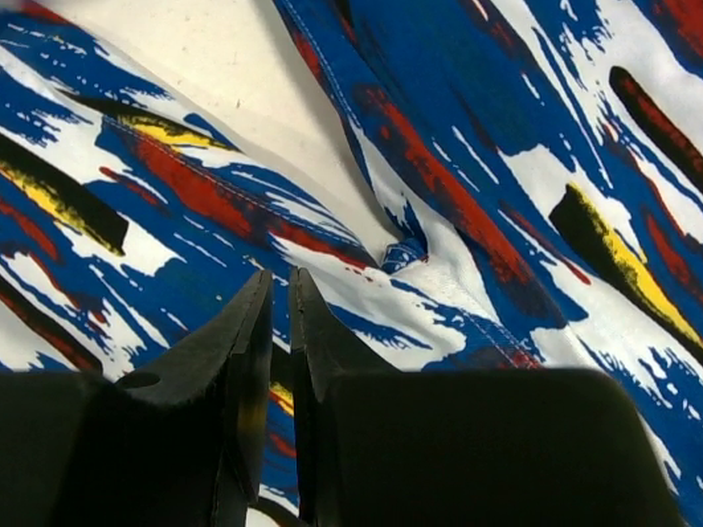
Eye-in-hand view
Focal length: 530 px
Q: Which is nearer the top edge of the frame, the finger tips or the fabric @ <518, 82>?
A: the fabric @ <518, 82>
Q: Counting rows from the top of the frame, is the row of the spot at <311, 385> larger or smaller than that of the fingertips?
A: larger
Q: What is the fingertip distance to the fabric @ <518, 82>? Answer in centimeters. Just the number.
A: 17.3
